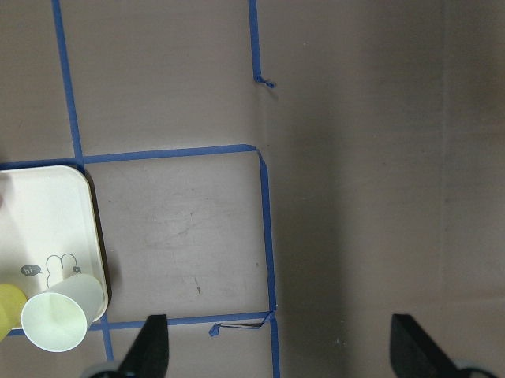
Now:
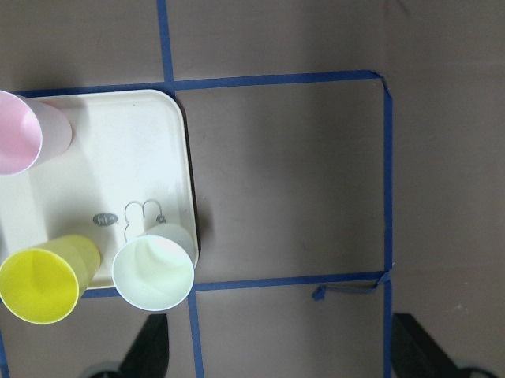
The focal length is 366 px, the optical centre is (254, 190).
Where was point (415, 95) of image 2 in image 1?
[286, 165]
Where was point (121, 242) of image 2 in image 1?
[43, 290]
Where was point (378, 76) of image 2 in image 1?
[254, 149]
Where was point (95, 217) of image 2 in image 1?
[22, 268]
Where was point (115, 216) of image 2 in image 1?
[39, 268]
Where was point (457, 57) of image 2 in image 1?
[319, 134]
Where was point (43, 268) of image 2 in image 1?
out of view
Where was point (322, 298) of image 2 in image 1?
[217, 334]
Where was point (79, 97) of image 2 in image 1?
[4, 172]
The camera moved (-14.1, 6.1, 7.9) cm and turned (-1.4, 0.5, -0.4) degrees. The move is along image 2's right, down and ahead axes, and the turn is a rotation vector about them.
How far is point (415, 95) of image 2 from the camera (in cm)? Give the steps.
In image 1: (286, 165)
Lens distortion: small
Without the rotation = (286, 165) rotated by (1.4, -0.5, 0.4) degrees = (283, 156)
Parallax in x = 283 - 415 = -132 px
Pixels from centre = 283 - 254 = 29 px
Depth = (focal length × move right - pixels from centre × move ahead) / parallax = (366 × (-14.1) - 29 × 7.9) / (-132) = (-5160.6 - 229.1) / (-132) = -5389.7 / (-132) = 40.8 cm
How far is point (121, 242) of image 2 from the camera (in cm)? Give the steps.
In image 1: (43, 290)
Lens distortion: small
Without the rotation = (43, 290) rotated by (1.4, -0.5, 0.4) degrees = (39, 279)
Parallax in x = 39 - 121 = -82 px
Pixels from centre = 39 - 254 = -215 px
Depth = (focal length × move right - pixels from centre × move ahead) / parallax = (366 × (-14.1) - (-215) × 7.9) / (-82) = (-5160.6 - (-1698.5)) / (-82) = -3462.1 / (-82) = 42.2 cm
